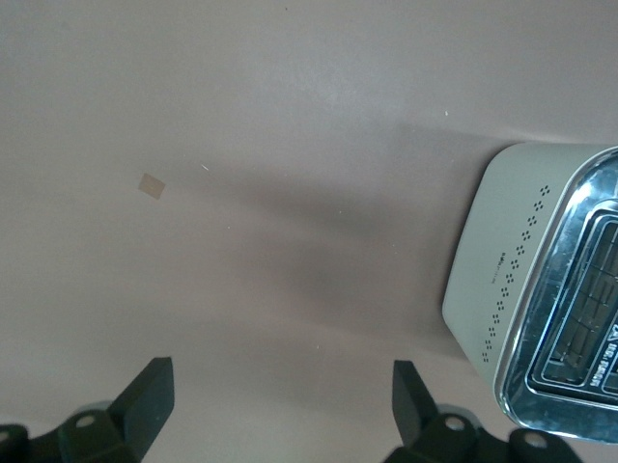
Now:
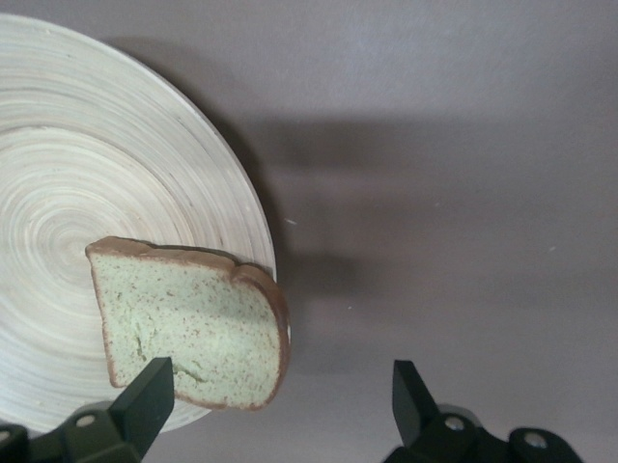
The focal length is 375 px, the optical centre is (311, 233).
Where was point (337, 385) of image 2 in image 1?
[213, 277]
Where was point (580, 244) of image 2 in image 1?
[355, 210]
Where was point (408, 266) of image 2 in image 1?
[266, 206]
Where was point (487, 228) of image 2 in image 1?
[310, 192]
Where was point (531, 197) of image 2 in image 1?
[333, 179]
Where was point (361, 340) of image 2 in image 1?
[233, 247]
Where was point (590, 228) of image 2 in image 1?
[359, 202]
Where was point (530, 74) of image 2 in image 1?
[338, 117]
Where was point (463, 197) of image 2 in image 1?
[299, 172]
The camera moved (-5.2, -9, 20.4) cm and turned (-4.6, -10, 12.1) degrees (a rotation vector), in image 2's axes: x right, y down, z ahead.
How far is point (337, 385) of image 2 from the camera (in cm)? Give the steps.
In image 1: (213, 277)
Lens distortion: small
Without the rotation = (213, 277) rotated by (4.6, 10, -12.1) degrees = (288, 258)
Disparity in y = 258 − 385 = -127 px
Pixels from centre = 258 − 233 = 25 px
Depth = (focal length × move down − pixels from centre × move ahead) / disparity = (375 × (-9) − 25 × 20.4) / (-127) = (-3375 − 510) / (-127) = -3885 / (-127) = 30.6 cm
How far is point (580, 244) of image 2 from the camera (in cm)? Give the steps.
In image 1: (355, 210)
Lens distortion: small
Without the rotation = (355, 210) rotated by (4.6, 10, -12.1) degrees = (414, 162)
Disparity in x = 414 − 580 = -166 px
Pixels from centre = 414 − 311 = 103 px
Depth = (focal length × move right − pixels from centre × move ahead) / disparity = (375 × (-5.2) − 103 × 20.4) / (-166) = (-1950 − 2101.2) / (-166) = -4051.2 / (-166) = 24.4 cm
